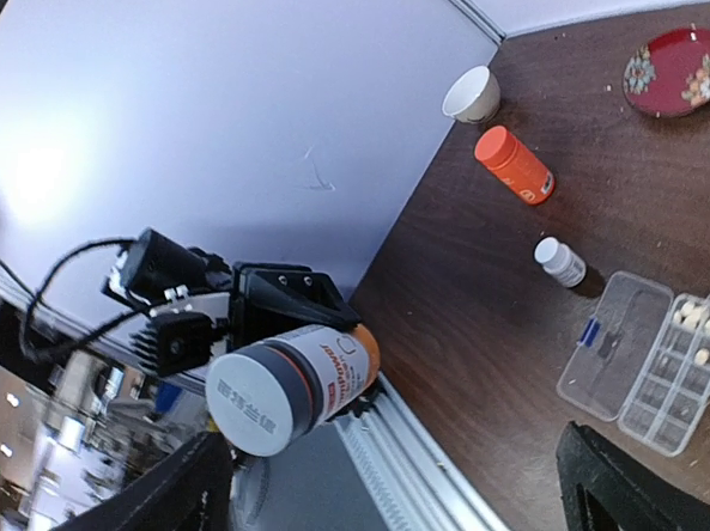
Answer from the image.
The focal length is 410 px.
**If a tag for the gripper must sit beside it facing away from the white bottle @ (553, 255), should it go on the gripper's right or left side?**
Left.

**If y coordinates were measured upward from the bottom edge of the photo, which of the orange bottle @ (499, 151) or the white bottle @ (553, 255) would have the larger y?**
The orange bottle.

**If this photo were cropped to just its right half, would most of the white bottle @ (553, 255) survive the crop?**
Yes.

